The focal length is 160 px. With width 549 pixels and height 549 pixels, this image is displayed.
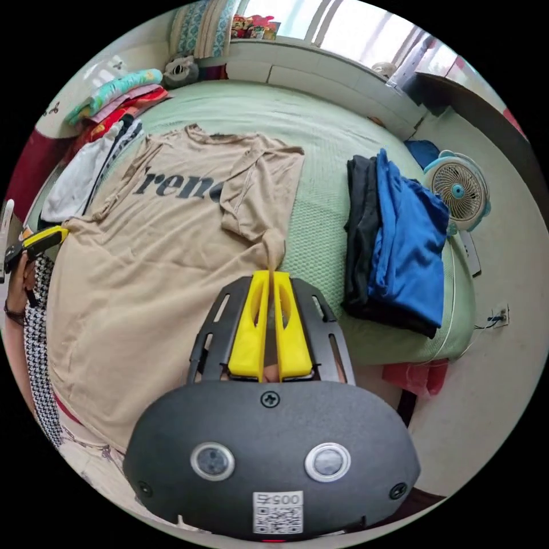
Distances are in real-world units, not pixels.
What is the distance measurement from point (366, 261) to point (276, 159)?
274 mm

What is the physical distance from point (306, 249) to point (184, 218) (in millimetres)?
197

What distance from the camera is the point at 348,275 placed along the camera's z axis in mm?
182

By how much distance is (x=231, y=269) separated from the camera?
0.666ft

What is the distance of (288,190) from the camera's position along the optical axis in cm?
26.1

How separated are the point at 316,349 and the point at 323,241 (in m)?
0.208

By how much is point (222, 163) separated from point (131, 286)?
27.6 cm

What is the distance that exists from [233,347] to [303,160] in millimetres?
382

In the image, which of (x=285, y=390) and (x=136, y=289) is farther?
(x=136, y=289)

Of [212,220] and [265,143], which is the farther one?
[265,143]

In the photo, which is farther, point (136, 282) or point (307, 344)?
point (136, 282)

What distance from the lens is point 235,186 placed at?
0.249 m

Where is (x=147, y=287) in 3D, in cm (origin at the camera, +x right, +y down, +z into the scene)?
(-17.6, 1.3, 17.8)

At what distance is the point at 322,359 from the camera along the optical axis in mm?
62

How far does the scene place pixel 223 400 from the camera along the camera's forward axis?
0.140ft

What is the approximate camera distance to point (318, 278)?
22.3 cm

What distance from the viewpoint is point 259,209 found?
0.234 metres

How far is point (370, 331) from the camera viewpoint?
0.226 m

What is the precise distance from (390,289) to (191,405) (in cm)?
21.1

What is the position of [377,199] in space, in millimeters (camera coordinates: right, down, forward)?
(163, -125, 209)

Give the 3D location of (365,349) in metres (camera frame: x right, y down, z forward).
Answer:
(0.158, 0.126, 0.240)

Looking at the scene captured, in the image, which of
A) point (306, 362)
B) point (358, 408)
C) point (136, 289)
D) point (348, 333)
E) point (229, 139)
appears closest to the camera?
point (358, 408)

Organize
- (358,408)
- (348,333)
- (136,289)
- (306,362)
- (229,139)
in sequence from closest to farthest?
1. (358,408)
2. (306,362)
3. (136,289)
4. (348,333)
5. (229,139)
